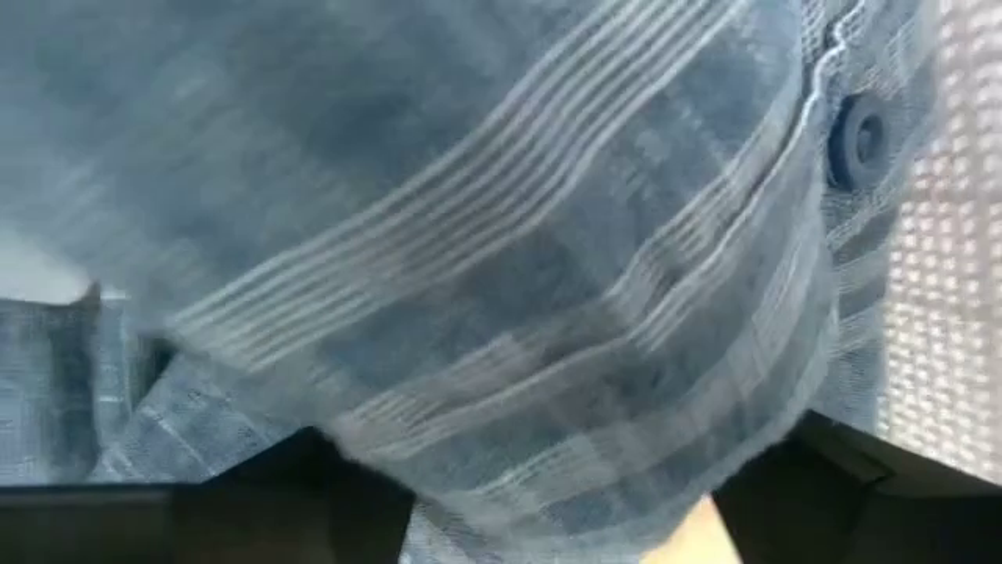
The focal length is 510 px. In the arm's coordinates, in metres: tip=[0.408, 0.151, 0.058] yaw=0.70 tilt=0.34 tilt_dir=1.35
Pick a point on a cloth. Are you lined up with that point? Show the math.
Cloth: at (533, 394)
Where the gripper would land: (552, 375)
Offset right in the picture ≈ -0.020 m
Offset up in the picture ≈ 0.015 m (measured parallel to the ground, though from here the point appears below the landing spot)
Picture right, in the arm's axes = (cos(yaw), sin(yaw)) = (cos(0.70), sin(0.70)) = (0.765, 0.644)
Picture up, in the arm's axes = (-sin(yaw), cos(yaw)) = (-0.644, 0.765)
Move = offset right × picture right + offset up × picture up = -0.020 × (0.765, 0.644) + 0.015 × (-0.644, 0.765) = (-0.025, -0.001) m
Target = tip + move = (0.408, 0.151) + (-0.025, -0.001) = (0.383, 0.150) m
Length of the move = √((-0.025)² + (-0.001)²) = 0.025 m
Lined up (within 0.02 m)? 0.025 ≥ 0.02, so no
